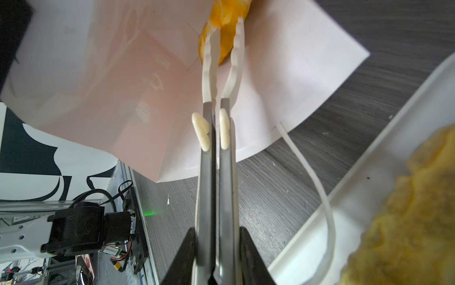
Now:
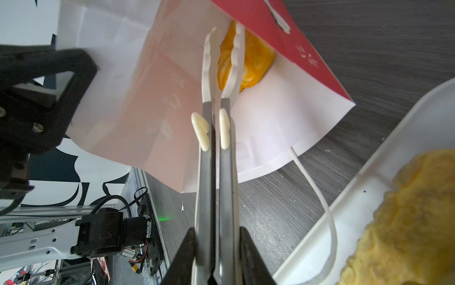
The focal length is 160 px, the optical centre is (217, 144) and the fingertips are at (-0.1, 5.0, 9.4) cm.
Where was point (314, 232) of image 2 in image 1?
[308, 226]
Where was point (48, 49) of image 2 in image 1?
out of view
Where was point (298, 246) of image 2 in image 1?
[290, 242]
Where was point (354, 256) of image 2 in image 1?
[357, 254]
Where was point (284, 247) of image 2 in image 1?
[275, 242]
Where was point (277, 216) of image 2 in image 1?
[268, 208]
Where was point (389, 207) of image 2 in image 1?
[403, 194]
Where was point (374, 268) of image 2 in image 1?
[382, 268]
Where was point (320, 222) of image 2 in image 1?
[315, 215]
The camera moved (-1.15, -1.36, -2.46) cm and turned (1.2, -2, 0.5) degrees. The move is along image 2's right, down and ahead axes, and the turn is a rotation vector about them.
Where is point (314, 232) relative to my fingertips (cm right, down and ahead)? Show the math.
Match in image 1: (308, 226)
Lens distortion: small
Corrected for the turn = (308, 226) rotated by (-1.2, 2, -0.5) degrees = (317, 231)
Disparity in x = 317 - 314 = 3 px, too small to triangulate
Depth by eye ≈ 15.9 cm
Right of the camera ≈ 9.7 cm
Down from the camera ≈ 8.2 cm
From the fingertips = (right, down, depth) - fingertips = (9.7, 8.2, 15.9) - (-0.1, 5.0, 9.4) = (9.8, 3.2, 6.5) cm
Would the fingertips close on that exact spot? no
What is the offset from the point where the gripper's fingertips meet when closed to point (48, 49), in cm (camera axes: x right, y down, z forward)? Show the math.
Match in image 1: out of view, so can't triangulate
Depth by eye ≈ 10.5 cm
Right of the camera ≈ -11.1 cm
Down from the camera ≈ -5.9 cm
From the fingertips = (right, down, depth) - fingertips = (-11.1, -5.9, 10.5) - (-0.1, 5.0, 9.4) = (-11.0, -10.9, 1.1) cm
Would the fingertips close on that exact spot? no
